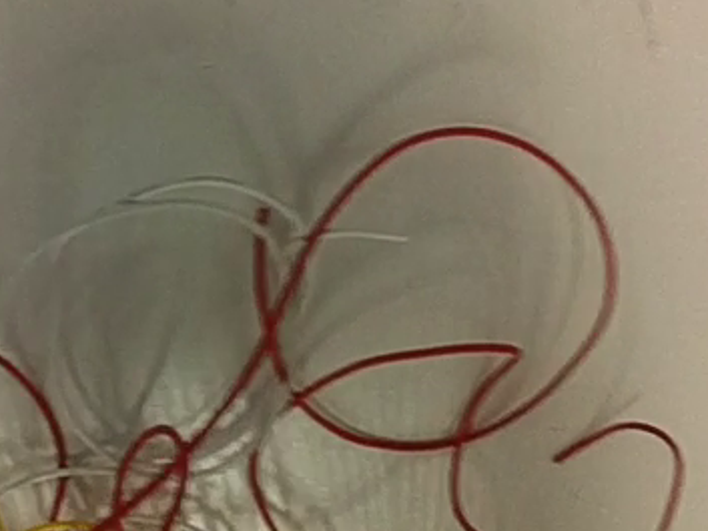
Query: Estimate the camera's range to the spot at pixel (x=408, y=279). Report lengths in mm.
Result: 158 mm.
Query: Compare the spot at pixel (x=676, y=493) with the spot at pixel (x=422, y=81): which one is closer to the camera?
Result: The spot at pixel (x=422, y=81).
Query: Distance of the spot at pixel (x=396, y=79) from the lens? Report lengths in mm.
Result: 149 mm.
